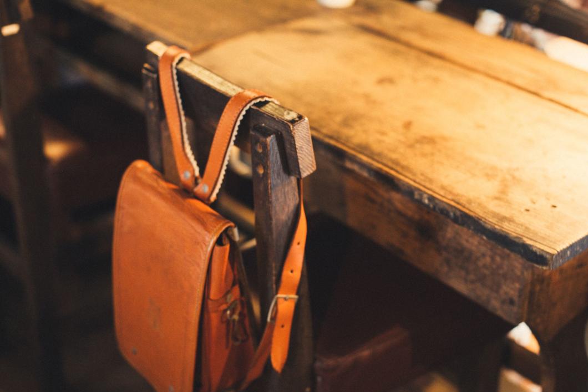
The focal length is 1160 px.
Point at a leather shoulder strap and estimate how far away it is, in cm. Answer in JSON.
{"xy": [282, 305], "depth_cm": 143.3}
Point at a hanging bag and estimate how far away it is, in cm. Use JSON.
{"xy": [192, 269], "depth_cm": 141.5}
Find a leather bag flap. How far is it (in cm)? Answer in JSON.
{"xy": [162, 280], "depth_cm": 148.4}
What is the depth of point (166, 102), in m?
1.462
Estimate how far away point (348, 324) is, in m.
1.547
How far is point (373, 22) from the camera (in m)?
1.920
